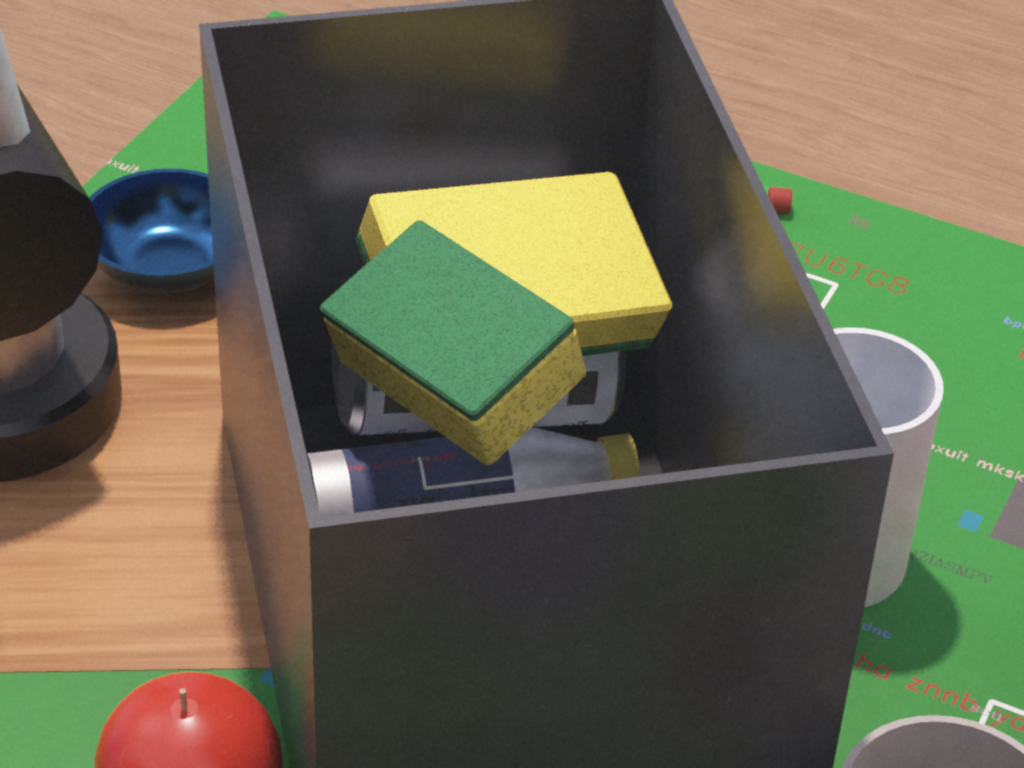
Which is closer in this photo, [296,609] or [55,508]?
[296,609]

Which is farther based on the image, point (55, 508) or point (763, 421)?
point (55, 508)

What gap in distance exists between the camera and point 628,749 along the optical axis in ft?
2.913

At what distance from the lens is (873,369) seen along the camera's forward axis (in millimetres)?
1049

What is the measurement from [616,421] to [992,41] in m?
2.062

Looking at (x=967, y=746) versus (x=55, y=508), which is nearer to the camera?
(x=967, y=746)

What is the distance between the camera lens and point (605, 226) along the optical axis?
3.295ft

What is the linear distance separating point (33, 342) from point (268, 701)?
0.676ft

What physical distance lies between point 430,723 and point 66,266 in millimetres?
307

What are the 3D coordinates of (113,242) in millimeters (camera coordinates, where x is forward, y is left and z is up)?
(1222, 203, 72)

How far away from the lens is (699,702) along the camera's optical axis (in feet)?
2.882

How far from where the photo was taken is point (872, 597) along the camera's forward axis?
3.473 feet

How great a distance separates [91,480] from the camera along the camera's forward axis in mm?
1103

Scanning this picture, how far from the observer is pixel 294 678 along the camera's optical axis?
904 millimetres

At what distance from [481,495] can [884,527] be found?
0.574 feet

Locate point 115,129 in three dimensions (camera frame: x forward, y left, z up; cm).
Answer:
(286.0, 47.3, 30.4)

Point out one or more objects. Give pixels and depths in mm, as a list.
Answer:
- sponge (454, 341): 895 mm

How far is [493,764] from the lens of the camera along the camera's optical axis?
876 millimetres
